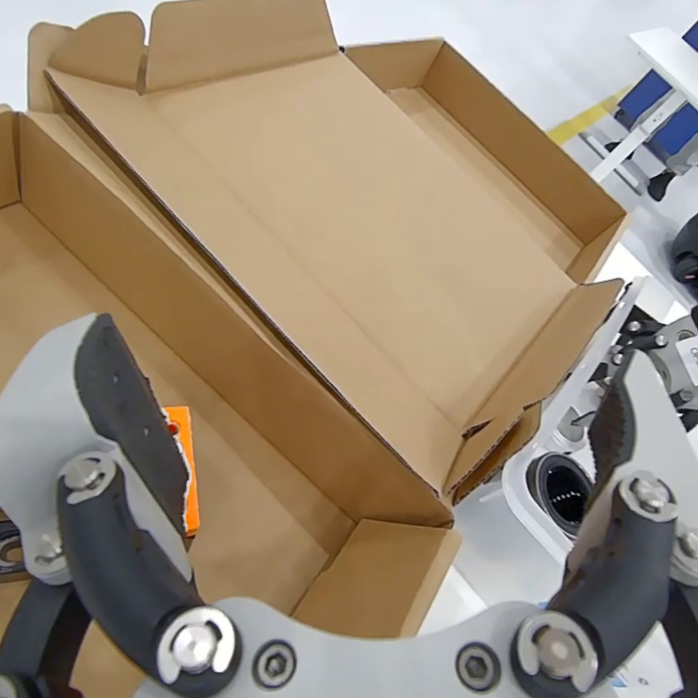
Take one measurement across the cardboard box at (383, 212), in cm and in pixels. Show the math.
Actual span ≈ 34.6 cm
Edges: (166, 4), (559, 381)
Span in pixels = √((559 - 166)² + (381 - 4)²) = 545 px
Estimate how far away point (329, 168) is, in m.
0.36
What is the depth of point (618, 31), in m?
4.89
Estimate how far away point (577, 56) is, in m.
3.85
